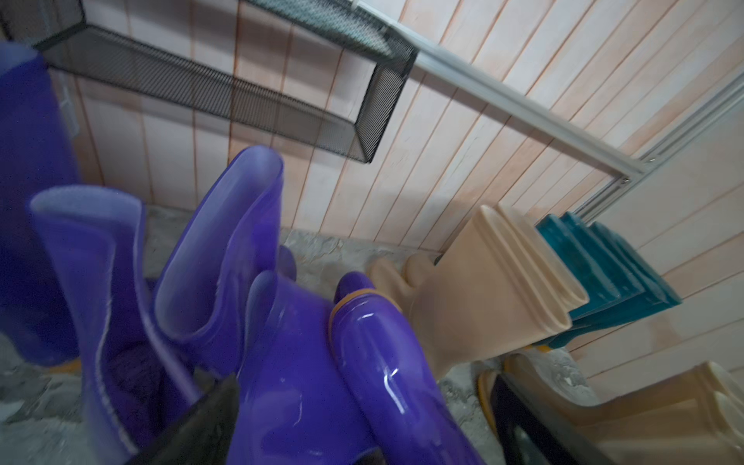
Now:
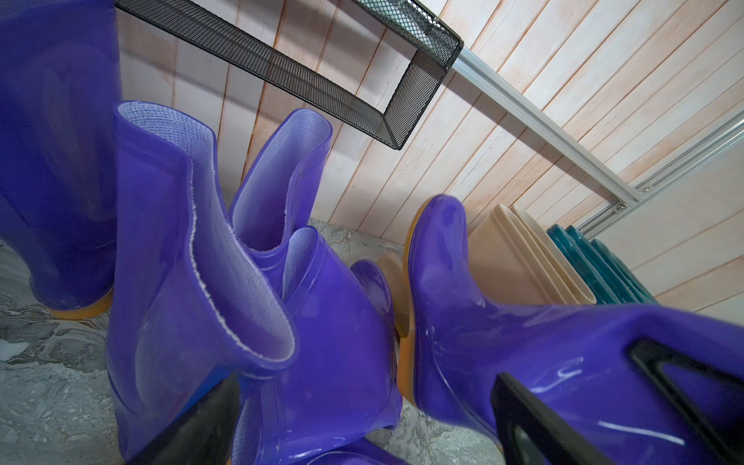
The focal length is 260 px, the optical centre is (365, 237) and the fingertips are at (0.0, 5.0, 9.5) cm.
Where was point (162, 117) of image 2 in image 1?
[87, 196]
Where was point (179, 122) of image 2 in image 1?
[106, 197]
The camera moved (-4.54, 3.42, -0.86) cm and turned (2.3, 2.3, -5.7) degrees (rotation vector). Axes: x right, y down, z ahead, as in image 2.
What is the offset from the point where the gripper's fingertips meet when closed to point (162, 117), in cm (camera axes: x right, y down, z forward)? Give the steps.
Match in image 1: (87, 196)
Lens distortion: small
Without the rotation = (87, 196) rotated by (-2.3, -2.3, 5.7) degrees = (71, 176)
Shift in x = 71 - 162 = -91 px
Pixels from centre = 71 - 365 = -294 px
Depth = (focal length * move right - pixels from centre * move ahead) / shift = (260 * (-4.54) - (-294) * (-0.86)) / (-91) = (-1180.4 - 252.84) / (-91) = -1433.24 / (-91) = 15.7 cm
Right of the camera ≈ -12.2 cm
Down from the camera ≈ -6.8 cm
Offset = (right, down, depth) - fingertips = (-12.2, -6.8, 15.7) - (0.0, 5.0, 9.5) = (-12.2, -11.8, 6.2) cm
Would the fingertips close on that exact spot? no
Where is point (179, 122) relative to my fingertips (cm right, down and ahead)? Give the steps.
Match in image 1: (106, 197)
Lens distortion: small
Without the rotation = (106, 197) rotated by (-2.3, -2.3, 5.7) degrees = (91, 179)
Shift in x = 91 - 179 = -88 px
Pixels from centre = 91 - 365 = -274 px
Depth = (focal length * move right - pixels from centre * move ahead) / shift = (260 * (-4.54) - (-274) * (-0.86)) / (-88) = (-1180.4 - 235.64) / (-88) = -1416.04 / (-88) = 16.1 cm
Right of the camera ≈ -11.5 cm
Down from the camera ≈ -6.7 cm
Offset = (right, down, depth) - fingertips = (-11.5, -6.7, 16.1) - (0.0, 5.0, 9.5) = (-11.5, -11.7, 6.6) cm
Would the fingertips close on that exact spot? no
